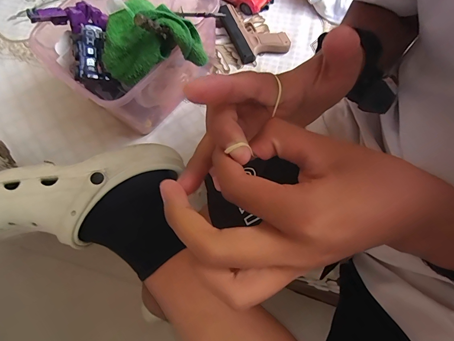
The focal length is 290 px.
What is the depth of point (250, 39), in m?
0.601
